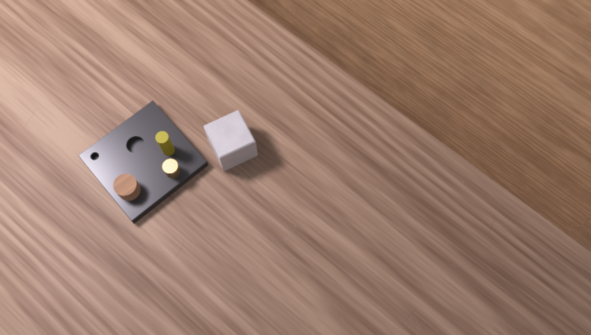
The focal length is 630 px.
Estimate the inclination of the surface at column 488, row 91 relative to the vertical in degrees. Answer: 0°
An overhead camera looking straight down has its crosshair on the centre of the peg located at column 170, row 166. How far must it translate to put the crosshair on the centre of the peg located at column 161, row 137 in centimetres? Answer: 2 cm
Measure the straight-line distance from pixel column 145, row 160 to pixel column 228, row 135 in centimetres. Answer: 9 cm
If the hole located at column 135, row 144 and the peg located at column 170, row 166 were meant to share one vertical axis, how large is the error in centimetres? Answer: 5 cm
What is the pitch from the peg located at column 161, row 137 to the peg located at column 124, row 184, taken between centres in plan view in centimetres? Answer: 5 cm
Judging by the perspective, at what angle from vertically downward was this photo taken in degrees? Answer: 20°
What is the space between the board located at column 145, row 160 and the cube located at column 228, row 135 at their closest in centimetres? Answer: 1 cm
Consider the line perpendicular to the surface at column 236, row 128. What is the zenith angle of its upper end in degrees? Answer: 0°
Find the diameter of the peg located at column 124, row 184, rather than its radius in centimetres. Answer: 2 cm
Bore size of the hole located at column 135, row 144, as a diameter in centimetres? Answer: 2 cm
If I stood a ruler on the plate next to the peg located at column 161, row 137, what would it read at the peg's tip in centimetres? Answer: 3 cm
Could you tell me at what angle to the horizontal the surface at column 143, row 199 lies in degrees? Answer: 0°
